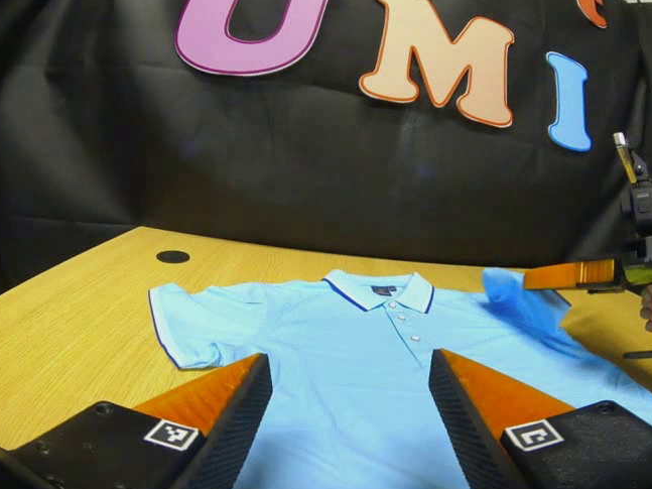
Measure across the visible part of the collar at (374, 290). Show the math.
Real span ≈ 14.4 cm
Endpoints: (334, 289), (433, 293)
Span in pixels = √((433 - 334)² + (293 - 289)²) = 99 px
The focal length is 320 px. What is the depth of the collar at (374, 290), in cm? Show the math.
Distance = focal length × real span / span in pixels = 320 × 14.4 / 99 = 46.5 cm
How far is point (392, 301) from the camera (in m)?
0.412
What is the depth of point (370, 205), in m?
0.587
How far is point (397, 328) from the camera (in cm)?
33.7
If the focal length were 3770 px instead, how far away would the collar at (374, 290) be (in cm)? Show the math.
Distance = focal length × real span / span in pixels = 3770 × 14.4 / 99 = 548.4 cm
